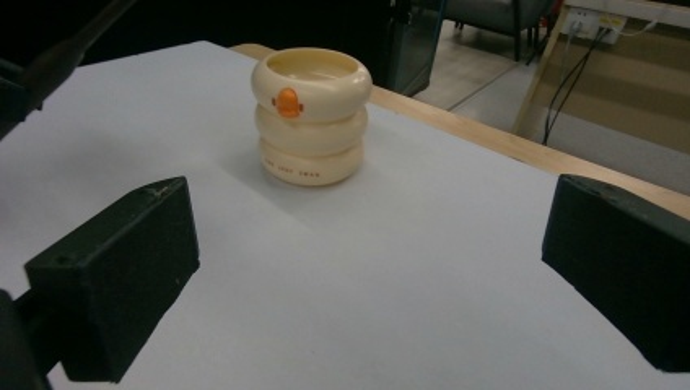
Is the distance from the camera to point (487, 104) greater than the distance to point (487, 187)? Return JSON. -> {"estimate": true}
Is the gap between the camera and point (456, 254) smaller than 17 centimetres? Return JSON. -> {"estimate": false}
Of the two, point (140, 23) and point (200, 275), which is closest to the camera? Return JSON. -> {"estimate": "point (200, 275)"}
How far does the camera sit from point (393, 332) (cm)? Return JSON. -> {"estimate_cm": 22.2}
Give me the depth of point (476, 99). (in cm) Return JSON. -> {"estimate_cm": 230.4}
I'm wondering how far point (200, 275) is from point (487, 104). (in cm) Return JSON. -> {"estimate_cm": 235.4}
